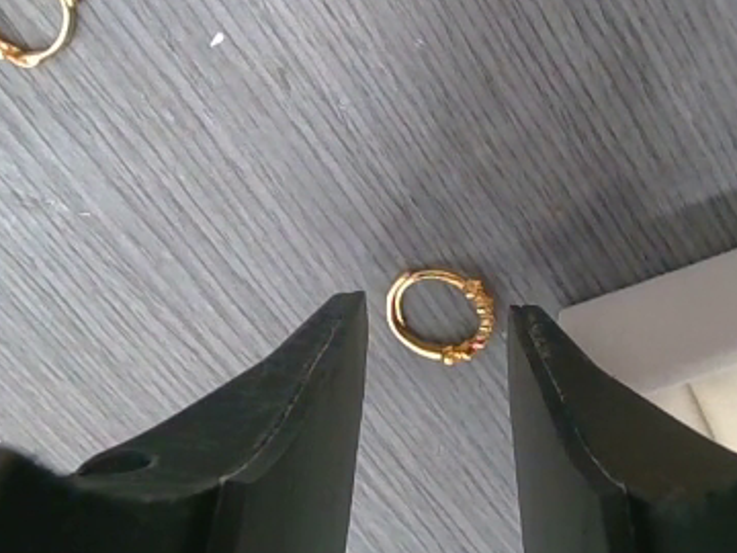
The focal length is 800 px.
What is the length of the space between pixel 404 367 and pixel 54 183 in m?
0.081

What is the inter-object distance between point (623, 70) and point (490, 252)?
4.3cm

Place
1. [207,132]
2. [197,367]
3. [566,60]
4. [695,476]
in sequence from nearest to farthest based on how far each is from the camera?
[695,476] → [566,60] → [207,132] → [197,367]

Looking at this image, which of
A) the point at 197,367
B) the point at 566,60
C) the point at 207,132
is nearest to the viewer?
the point at 566,60

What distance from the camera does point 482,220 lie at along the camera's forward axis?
15.1cm

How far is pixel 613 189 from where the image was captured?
0.142 metres

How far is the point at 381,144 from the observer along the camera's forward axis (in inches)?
5.79

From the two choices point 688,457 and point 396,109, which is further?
point 396,109

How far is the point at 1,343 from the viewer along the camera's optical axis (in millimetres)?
193

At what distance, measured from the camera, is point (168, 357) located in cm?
18.5

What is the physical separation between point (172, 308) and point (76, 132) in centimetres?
4.2

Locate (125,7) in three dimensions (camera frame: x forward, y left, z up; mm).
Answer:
(144, 43, 48)

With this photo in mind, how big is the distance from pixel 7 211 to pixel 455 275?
9.4 centimetres

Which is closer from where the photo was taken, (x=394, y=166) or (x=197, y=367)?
(x=394, y=166)

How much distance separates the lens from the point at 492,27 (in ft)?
0.432

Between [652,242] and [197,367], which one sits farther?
[197,367]

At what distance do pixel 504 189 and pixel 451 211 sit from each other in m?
0.011

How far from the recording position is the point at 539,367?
0.350 ft

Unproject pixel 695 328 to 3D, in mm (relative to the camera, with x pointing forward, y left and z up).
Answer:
(126, -53, -8)

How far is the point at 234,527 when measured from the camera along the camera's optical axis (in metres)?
0.063

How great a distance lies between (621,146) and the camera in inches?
5.40

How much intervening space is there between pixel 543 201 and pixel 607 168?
1.3 centimetres

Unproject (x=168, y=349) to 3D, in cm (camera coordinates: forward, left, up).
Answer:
(18.4, 4.4, -1.6)
